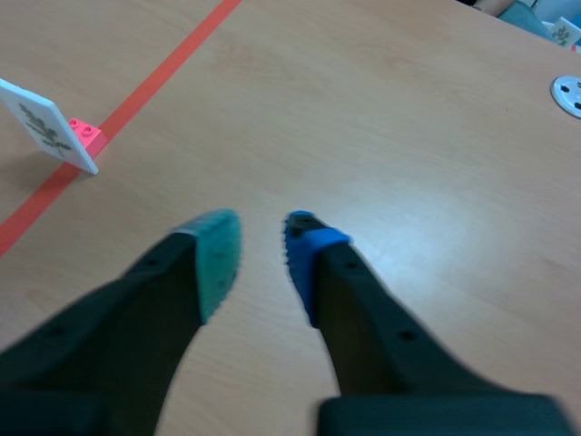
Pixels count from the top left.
(1) As seen in the photo, which lies farther from the camera: the surface at column 516, row 132 or the surface at column 51, row 193?
Solution: I think the surface at column 516, row 132.
(2) Estimate the distance from the camera to the card located at column 41, row 126. Roughly is fine.
Solution: Depth: 291 mm.
(3) Is the separation between the surface at column 399, row 215 and the camera under 200 mm? True or false?
Solution: false
(4) Please compare the surface at column 293, row 94 and the surface at column 472, row 28 and say which is nearer to the camera.
Solution: The surface at column 293, row 94, it seems.
(5) Compute the depth of the surface at column 377, row 293 in camera coordinates. Roughly is fine.
Solution: I'd estimate 77 mm.
(6) Checking: how far is the card located at column 41, row 126 from the surface at column 377, row 293? Roughly is fine.
Solution: Estimated: 326 mm.
(7) I'd like the distance from the camera to the surface at column 396, row 90. Roughly is fine.
Solution: Somewhere near 450 mm.
(8) Any idea how far the surface at column 516, row 132 is from the surface at column 396, row 90? Roughly is fine.
Solution: Around 165 mm.
